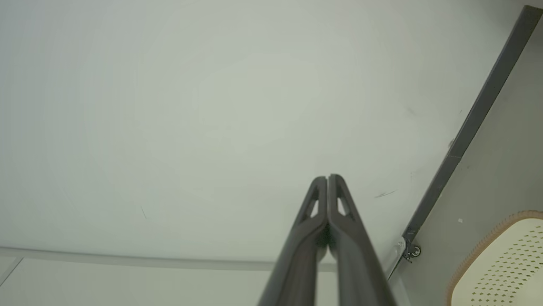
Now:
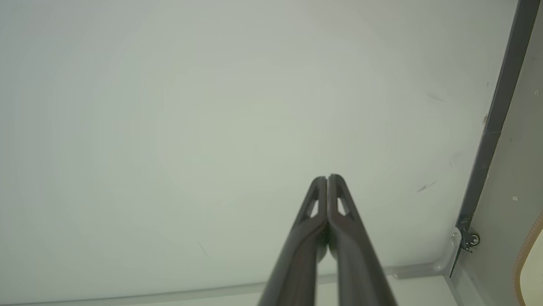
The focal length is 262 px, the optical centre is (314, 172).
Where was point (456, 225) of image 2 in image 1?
[402, 235]
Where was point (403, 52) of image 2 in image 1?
[394, 60]
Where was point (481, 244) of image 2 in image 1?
[421, 256]
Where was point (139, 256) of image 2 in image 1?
[69, 209]
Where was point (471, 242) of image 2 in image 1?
[413, 253]
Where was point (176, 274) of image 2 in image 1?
[109, 236]
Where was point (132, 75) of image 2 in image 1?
[105, 7]
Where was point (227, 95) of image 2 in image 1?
[208, 56]
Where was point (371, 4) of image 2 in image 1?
[376, 4]
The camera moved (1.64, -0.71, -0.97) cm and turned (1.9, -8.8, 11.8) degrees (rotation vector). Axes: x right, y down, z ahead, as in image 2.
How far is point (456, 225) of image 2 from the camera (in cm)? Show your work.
Match in image 1: (402, 235)
Lens distortion: small
Without the rotation = (402, 235) rotated by (-1.9, 8.8, -11.8) degrees = (463, 224)
Disparity in x = 463 − 456 = 7 px, too small to triangulate
Depth by eye ≈ 80.6 cm
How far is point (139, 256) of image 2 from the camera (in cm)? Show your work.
Match in image 1: (69, 209)
Lens distortion: too large to triangulate
Depth by eye ≈ 78.9 cm
